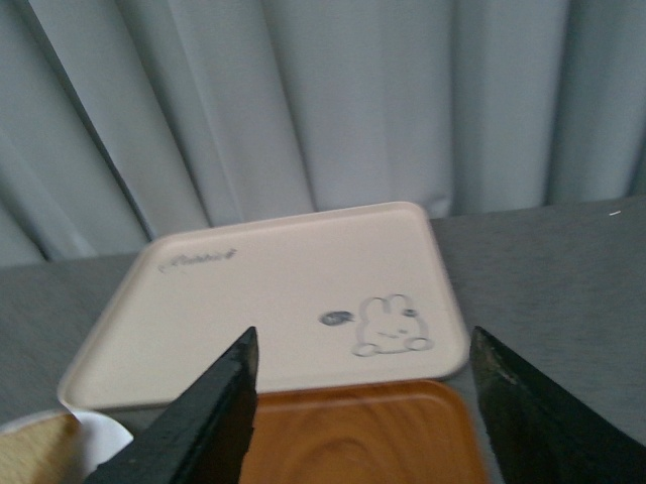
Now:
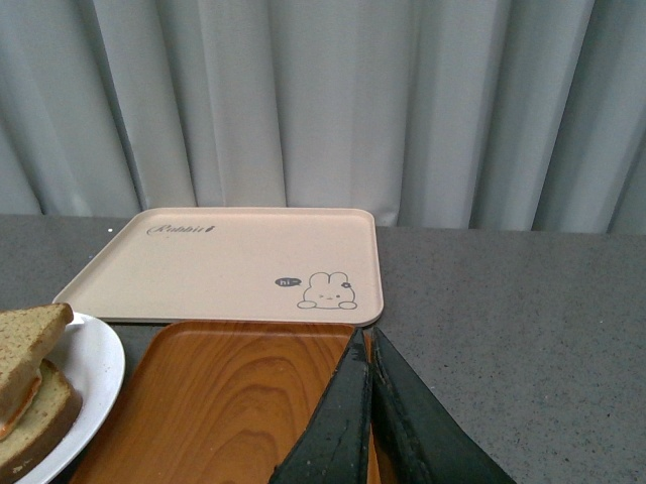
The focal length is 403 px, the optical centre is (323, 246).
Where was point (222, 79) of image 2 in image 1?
[212, 73]
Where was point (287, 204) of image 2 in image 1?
[315, 208]
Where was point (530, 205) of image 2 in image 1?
[623, 164]
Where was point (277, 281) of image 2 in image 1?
[322, 319]
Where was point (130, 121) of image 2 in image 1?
[113, 144]
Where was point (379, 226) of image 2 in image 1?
[431, 220]
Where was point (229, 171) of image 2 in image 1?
[241, 183]
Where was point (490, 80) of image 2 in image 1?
[564, 9]
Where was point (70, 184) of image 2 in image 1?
[65, 224]
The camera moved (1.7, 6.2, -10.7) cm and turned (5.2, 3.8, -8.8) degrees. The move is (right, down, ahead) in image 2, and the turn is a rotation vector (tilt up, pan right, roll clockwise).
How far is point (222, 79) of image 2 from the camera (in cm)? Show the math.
In image 1: (212, 73)
Lens distortion: small
Corrected for the turn = (212, 73) rotated by (-5.2, -3.8, 8.8) degrees = (212, 96)
Parallax in y = 96 − 79 = 17 px
Pixels from centre = 96 − 246 = -150 px
Depth = (focal length × move down − pixels from centre × move ahead) ÷ parallax = (403 × 6.2 − (-150) × (-10.7)) ÷ 17 = (2498.6 − 1605) ÷ 17 = 893.6 ÷ 17 = 52.6 cm
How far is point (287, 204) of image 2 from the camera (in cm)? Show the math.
In image 1: (315, 208)
Lens distortion: small
Corrected for the turn = (315, 208) rotated by (-5.2, -3.8, 8.8) degrees = (291, 242)
Parallax in y = 242 − 204 = 38 px
Pixels from centre = 242 − 246 = -4 px
Depth = (focal length × move down − pixels from centre × move ahead) ÷ parallax = (403 × 6.2 − (-4) × (-10.7)) ÷ 38 = (2498.6 − 42.8) ÷ 38 = 2455.8 ÷ 38 = 64.6 cm
